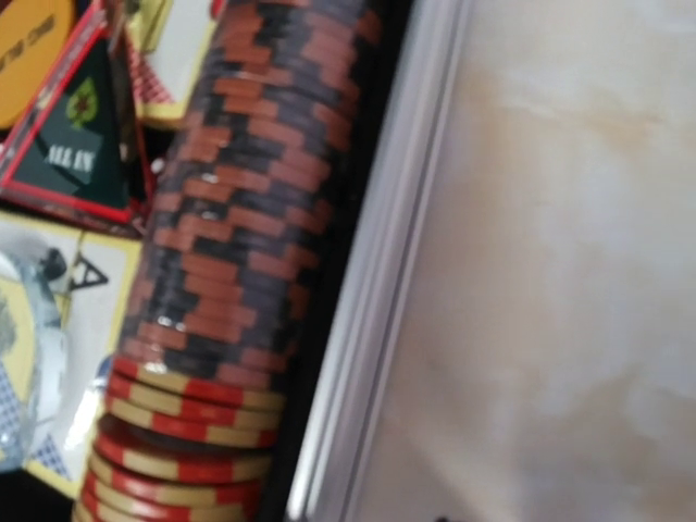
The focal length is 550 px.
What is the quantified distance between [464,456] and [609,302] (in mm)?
53

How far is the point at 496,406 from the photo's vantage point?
0.442ft

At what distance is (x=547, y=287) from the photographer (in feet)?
0.444

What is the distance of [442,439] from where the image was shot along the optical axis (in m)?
0.138

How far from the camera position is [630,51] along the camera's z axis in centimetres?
13.5

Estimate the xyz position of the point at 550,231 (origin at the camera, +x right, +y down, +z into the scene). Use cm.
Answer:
(5.4, -0.8, 13.8)

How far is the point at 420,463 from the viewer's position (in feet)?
0.453

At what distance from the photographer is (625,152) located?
133 mm

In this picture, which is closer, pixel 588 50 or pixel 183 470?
pixel 183 470

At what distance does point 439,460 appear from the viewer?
5.38 inches

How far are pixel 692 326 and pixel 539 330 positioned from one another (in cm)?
3.8

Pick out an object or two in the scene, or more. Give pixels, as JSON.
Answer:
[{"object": "black triangular marker", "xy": [75, 140]}]

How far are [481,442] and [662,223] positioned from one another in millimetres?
71

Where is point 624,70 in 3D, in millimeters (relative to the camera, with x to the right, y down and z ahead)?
(76, -51, 135)

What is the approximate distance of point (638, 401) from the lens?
123 mm

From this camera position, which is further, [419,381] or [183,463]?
[419,381]

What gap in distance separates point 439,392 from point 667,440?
5.8cm
